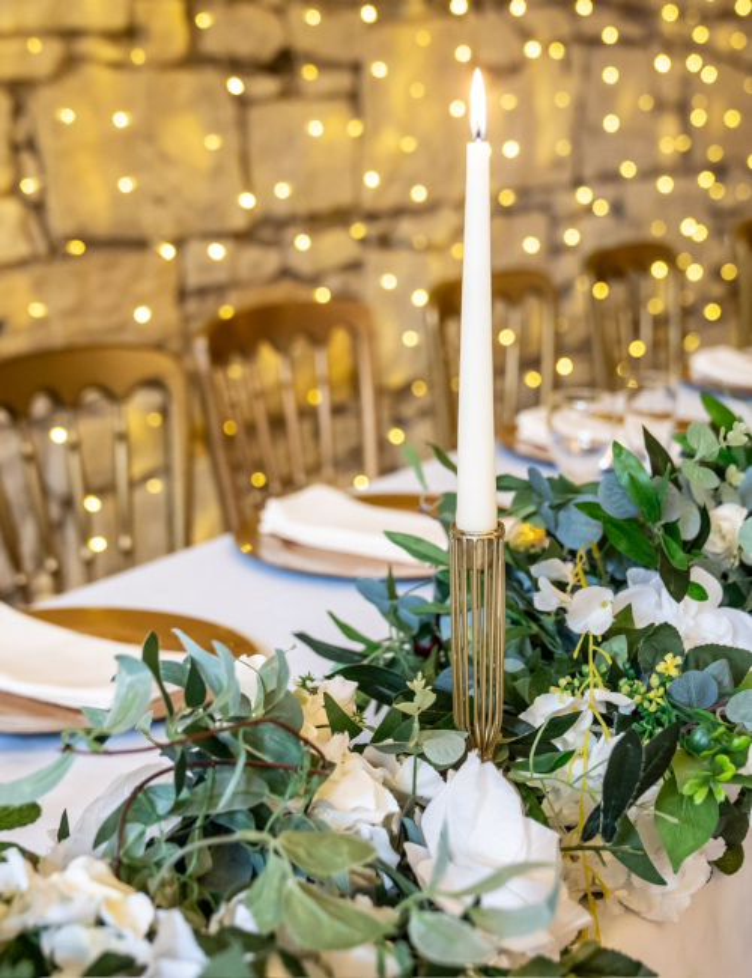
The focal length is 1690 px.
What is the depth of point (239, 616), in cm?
220.2
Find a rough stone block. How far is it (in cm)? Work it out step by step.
Location: (140, 154)
Edges: (39, 140), (239, 167)
Apparent span = sqrt((239 - 39)**2 + (167 - 140)**2) = 202 px
True span ~ 42.1 cm
Distance from the camera = focal length * true span / apparent span = 1690 * 42.1 / 202 = 352.2 cm
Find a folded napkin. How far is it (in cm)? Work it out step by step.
Location: (346, 524)
Edges: (262, 512), (445, 540)
Apparent span = sqrt((445 - 262)**2 + (540 - 512)**2) = 185 px
True span ~ 26.6 cm
Distance from the camera = focal length * true span / apparent span = 1690 * 26.6 / 185 = 243.0 cm
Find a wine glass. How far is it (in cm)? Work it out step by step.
Location: (582, 431)
Edges: (579, 482), (584, 387)
Apparent span = sqrt((584 - 579)**2 + (482 - 387)**2) = 95 px
True span ~ 13.8 cm
Distance from the camera = focal length * true span / apparent span = 1690 * 13.8 / 95 = 245.5 cm
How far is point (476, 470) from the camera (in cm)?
152.6
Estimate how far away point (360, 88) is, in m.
4.01
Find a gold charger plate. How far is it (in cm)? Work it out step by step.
Location: (331, 557)
Edges: (244, 552), (435, 512)
Apparent span = sqrt((435 - 244)**2 + (552 - 512)**2) = 195 px
True span ~ 27.2 cm
Distance from the camera = focal length * true span / apparent span = 1690 * 27.2 / 195 = 235.7 cm
